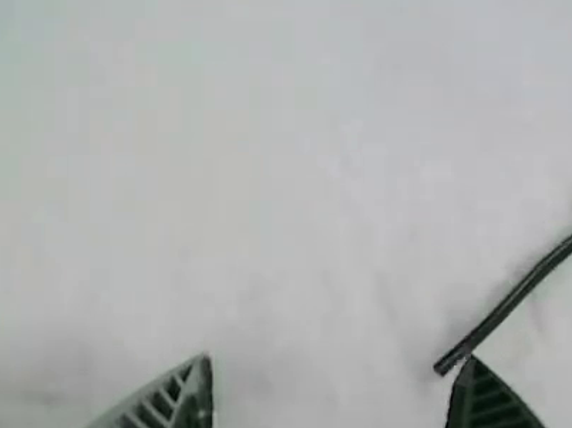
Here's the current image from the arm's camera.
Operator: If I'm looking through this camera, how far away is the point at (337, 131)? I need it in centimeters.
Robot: 19.0 centimeters, roughly.
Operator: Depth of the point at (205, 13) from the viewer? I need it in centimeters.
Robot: About 20.2 centimeters.
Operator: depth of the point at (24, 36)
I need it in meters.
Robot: Close to 0.195 meters.
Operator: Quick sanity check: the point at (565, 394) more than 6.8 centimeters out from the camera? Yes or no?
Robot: yes
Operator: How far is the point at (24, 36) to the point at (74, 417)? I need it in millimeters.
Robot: Roughly 116 millimeters.
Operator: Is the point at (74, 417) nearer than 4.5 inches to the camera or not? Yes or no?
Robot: no
